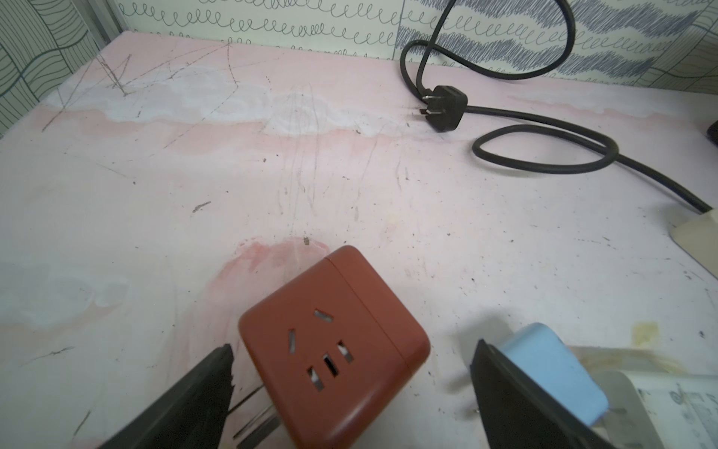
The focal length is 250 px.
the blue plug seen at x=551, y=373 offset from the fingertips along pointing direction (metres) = 0.015
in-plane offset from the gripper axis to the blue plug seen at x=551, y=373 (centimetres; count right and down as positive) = [9.6, 3.0]
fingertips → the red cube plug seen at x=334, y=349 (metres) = 0.011
